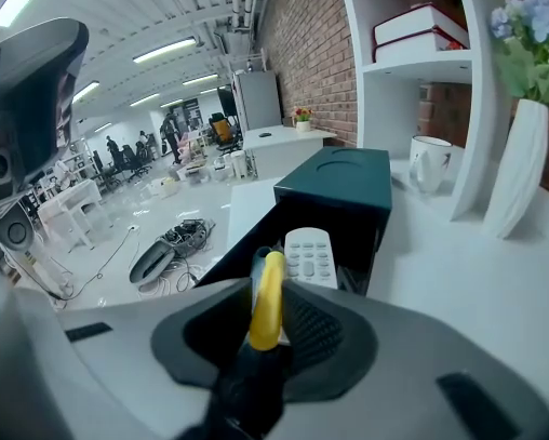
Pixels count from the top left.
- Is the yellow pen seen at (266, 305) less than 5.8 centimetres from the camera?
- Nope.
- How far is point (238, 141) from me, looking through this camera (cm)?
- Roughly 313.6 centimetres.
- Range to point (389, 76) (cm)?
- Roughly 26.8 centimetres.
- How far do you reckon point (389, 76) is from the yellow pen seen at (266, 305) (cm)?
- Roughly 52.9 centimetres.
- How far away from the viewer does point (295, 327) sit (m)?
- Roughly 0.095 metres.
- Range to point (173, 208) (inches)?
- Roughly 78.2 inches.
